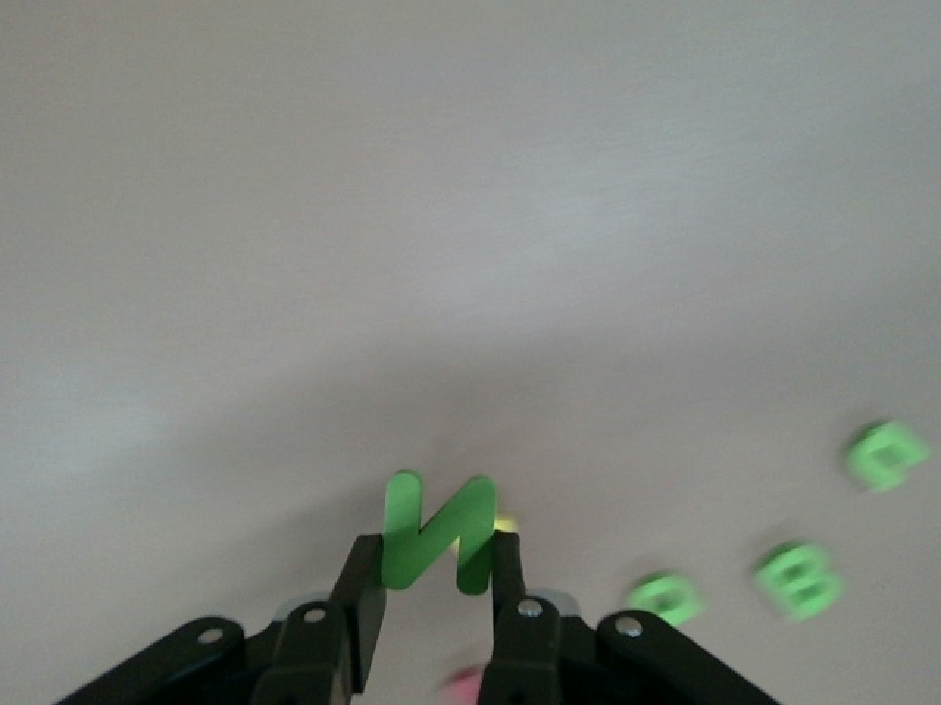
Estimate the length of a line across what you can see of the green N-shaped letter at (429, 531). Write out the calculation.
Physical span ≈ 2.9 cm
Opposite edges: (383, 529), (491, 535)
Apparent span = sqrt((491 - 383)^2 + (535 - 529)^2) = 108 px
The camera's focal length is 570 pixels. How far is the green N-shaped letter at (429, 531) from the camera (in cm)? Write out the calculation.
Distance = focal length * physical span / apparent span = 570 * 2.9 / 108 = 15.3 cm
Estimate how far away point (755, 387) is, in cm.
24.6
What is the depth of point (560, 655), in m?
0.11
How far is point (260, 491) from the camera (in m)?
0.25
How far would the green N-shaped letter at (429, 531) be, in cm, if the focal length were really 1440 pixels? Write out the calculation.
Distance = focal length * physical span / apparent span = 1440 * 2.9 / 108 = 38.7 cm
